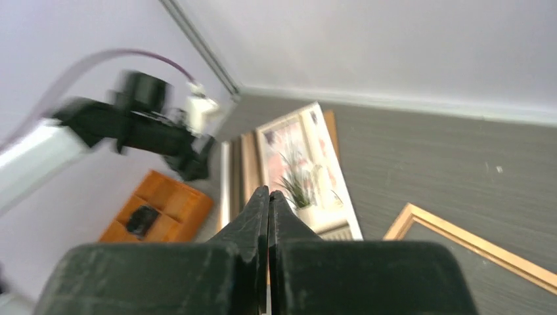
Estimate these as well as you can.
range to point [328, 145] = 66.0 cm.
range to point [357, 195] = 56.2 cm.
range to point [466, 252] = 42.9 cm.
